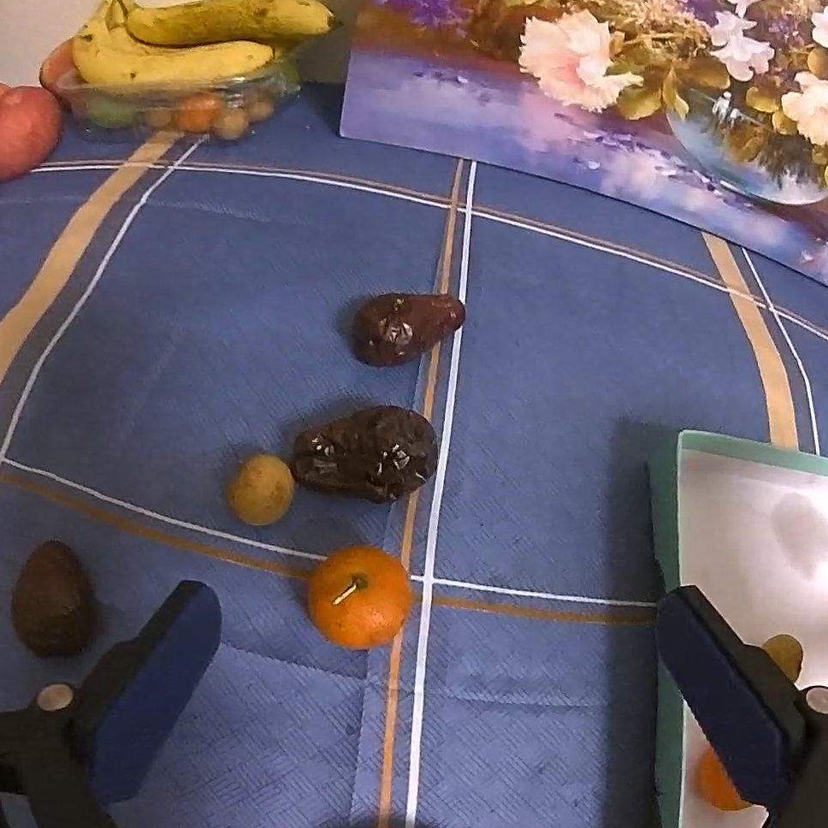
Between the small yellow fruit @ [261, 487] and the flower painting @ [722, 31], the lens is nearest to the small yellow fruit.
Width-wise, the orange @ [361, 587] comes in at 3.5 cm.
